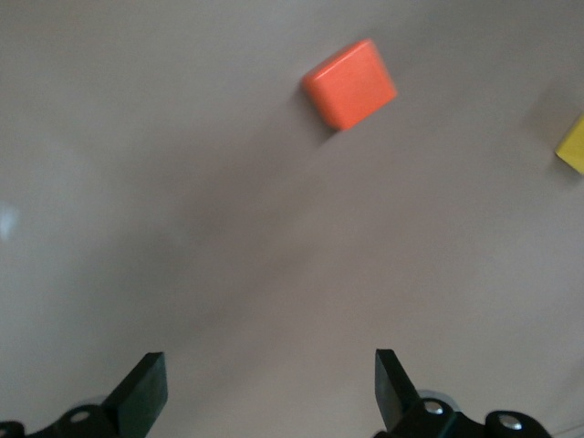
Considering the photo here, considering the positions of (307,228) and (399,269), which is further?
(399,269)

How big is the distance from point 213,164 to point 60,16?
154 millimetres

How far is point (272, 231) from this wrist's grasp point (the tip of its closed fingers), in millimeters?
195

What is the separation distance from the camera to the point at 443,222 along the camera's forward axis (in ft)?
1.260

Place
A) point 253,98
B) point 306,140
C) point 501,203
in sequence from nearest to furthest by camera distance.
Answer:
point 253,98, point 306,140, point 501,203

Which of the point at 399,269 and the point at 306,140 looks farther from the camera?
the point at 399,269

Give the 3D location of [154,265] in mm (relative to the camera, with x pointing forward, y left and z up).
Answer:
(342, 136, -42)

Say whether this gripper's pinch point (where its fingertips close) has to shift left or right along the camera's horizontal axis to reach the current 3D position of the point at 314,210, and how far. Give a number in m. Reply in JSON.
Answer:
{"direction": "right", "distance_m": 0.030}

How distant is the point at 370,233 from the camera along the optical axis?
1.222 feet

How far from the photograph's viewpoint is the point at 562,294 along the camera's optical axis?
455 millimetres

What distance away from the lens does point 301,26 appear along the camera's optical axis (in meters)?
0.292

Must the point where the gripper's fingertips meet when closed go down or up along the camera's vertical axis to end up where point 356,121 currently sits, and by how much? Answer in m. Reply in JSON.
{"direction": "up", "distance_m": 0.143}

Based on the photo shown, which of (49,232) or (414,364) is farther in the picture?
(414,364)

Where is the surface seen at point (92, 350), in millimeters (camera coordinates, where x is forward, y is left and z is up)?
(362, 209, -132)

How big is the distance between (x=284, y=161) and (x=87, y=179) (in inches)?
6.80

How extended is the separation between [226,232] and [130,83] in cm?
15.1

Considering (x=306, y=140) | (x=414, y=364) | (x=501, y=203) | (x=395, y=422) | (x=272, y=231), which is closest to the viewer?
(x=395, y=422)

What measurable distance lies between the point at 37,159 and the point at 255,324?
25.5 cm

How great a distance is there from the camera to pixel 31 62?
0.267 meters

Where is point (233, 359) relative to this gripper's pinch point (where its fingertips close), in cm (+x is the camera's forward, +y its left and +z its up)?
(23.3, 5.9, -9.2)

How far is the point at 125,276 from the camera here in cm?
34.0

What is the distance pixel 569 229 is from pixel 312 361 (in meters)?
0.346

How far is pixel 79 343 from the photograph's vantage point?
0.356 metres

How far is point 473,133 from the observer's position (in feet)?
1.161

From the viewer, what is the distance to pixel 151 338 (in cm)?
37.0

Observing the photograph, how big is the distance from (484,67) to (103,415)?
1.268 ft

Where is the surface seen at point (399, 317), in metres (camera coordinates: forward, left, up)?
(0.419, -0.124, -0.112)
